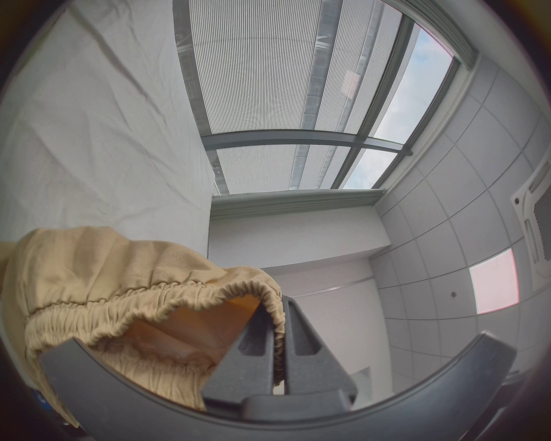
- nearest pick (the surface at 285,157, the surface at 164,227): surface at 164,227
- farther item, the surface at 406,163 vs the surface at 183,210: surface at 406,163
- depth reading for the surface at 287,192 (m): 1.88
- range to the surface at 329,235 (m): 2.14
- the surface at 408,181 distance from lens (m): 1.65
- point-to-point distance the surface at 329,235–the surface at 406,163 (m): 1.59
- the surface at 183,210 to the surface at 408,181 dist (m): 2.67
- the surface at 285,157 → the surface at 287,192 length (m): 0.49
